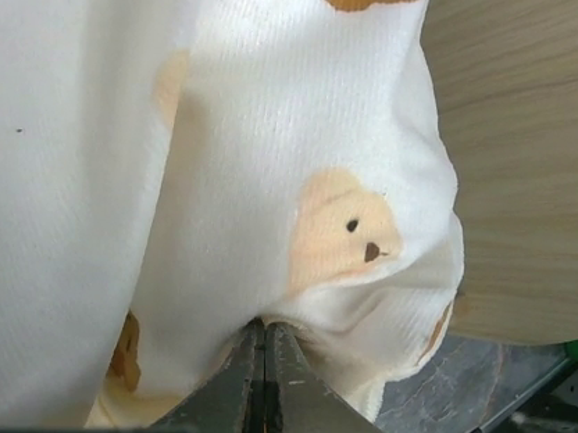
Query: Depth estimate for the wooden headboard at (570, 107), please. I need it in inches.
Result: Somewhere near 8.6 inches.
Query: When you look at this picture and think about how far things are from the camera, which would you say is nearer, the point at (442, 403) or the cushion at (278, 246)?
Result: The cushion at (278, 246), I think.
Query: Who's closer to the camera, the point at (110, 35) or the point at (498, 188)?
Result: Should be the point at (110, 35).
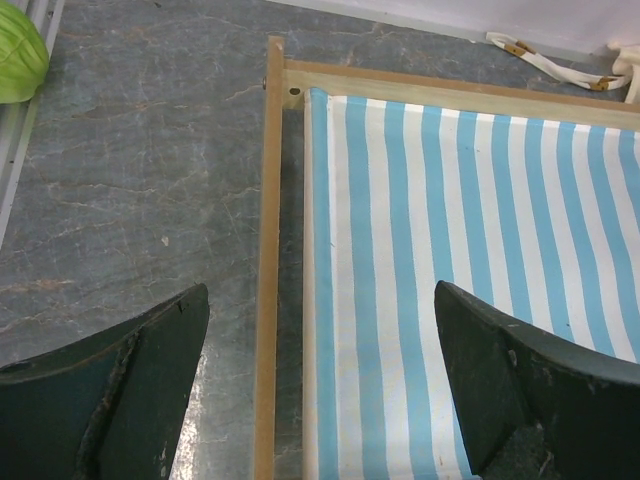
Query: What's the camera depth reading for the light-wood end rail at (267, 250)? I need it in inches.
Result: 10.7 inches from the camera.
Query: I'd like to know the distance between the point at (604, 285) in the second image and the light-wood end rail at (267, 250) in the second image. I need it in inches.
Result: About 13.4 inches, straight-line.
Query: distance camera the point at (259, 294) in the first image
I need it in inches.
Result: The depth is 5.1 inches.
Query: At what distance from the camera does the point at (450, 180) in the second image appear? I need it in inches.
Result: Roughly 15.2 inches from the viewpoint.
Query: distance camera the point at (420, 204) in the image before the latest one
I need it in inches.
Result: It's roughly 5.6 inches from the lens.
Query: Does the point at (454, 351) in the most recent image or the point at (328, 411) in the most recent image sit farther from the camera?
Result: The point at (328, 411) in the most recent image is deeper.
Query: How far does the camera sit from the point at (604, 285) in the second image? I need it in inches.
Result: Around 15.3 inches.
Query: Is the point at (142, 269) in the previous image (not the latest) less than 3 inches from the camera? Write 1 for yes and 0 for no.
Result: 0
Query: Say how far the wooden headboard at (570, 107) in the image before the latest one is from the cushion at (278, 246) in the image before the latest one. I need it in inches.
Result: Somewhere around 6.0 inches.
